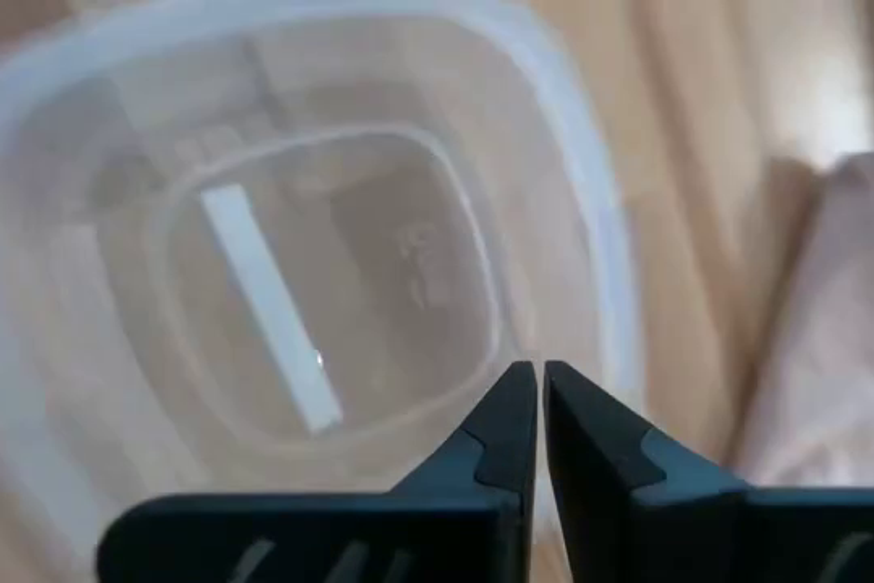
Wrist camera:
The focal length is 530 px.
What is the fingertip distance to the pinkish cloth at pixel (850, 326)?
23.7 cm
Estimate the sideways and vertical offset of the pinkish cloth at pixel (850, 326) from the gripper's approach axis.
right 17.4 cm, down 5.4 cm
